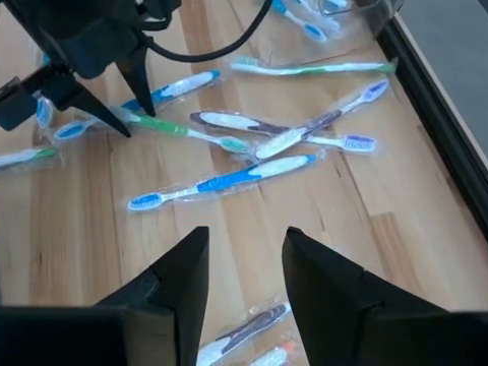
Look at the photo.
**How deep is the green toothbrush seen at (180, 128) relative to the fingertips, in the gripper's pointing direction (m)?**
0.241 m

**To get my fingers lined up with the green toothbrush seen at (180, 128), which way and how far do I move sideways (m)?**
0.047 m to the left

